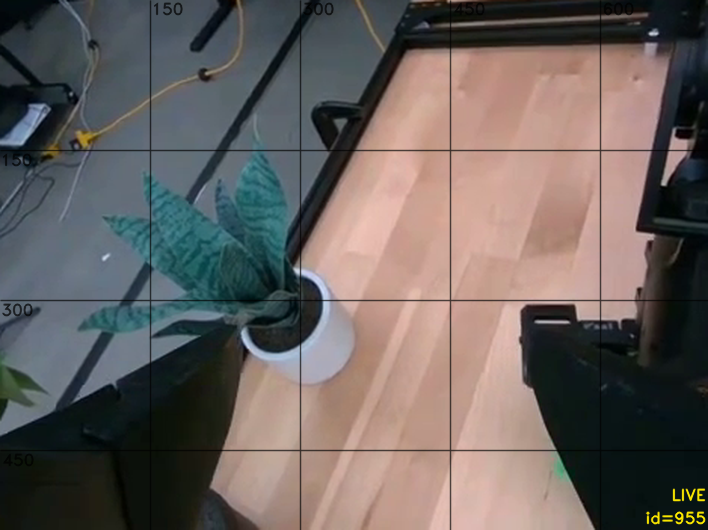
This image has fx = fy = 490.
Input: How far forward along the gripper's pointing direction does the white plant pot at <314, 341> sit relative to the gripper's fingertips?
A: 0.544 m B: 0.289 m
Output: B
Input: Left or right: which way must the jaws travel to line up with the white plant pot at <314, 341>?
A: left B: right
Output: A
